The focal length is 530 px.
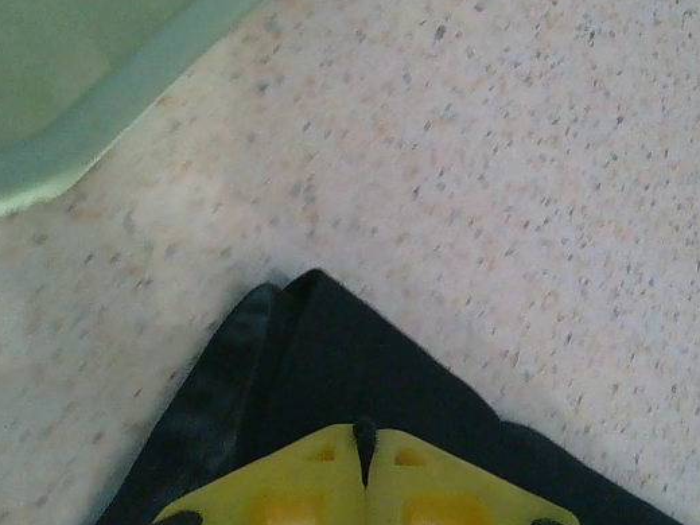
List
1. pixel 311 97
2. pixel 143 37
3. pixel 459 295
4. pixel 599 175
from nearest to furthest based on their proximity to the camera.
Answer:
pixel 143 37 → pixel 311 97 → pixel 459 295 → pixel 599 175

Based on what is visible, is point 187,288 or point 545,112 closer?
point 187,288

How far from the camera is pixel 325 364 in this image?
6.31 inches

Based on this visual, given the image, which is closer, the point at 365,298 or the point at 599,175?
the point at 365,298

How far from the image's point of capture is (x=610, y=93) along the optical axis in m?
0.22

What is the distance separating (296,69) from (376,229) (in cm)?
5.5

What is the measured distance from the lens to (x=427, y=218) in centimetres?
17.8

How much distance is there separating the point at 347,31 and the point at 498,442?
0.492 feet

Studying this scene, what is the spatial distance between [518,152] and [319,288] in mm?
95

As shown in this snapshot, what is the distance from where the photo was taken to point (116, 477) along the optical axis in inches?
5.34

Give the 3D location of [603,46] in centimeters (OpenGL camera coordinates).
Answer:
(10.7, 9.1, -21.8)

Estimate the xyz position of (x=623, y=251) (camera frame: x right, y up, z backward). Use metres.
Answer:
(0.117, 0.005, -0.222)

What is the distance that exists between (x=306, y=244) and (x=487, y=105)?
87 mm

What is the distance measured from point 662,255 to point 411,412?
5.72 inches

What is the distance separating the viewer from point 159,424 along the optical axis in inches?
5.51

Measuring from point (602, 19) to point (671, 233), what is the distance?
0.10 meters

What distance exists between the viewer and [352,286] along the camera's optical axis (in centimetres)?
16.6

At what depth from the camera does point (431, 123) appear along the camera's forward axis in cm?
17.9

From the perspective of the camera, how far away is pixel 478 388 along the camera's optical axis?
18.7cm

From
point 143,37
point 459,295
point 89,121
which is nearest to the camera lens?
point 89,121

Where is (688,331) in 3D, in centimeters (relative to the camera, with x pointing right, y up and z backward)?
(15.9, -3.3, -24.1)

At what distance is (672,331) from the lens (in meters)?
0.24

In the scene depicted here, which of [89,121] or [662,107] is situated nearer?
[89,121]
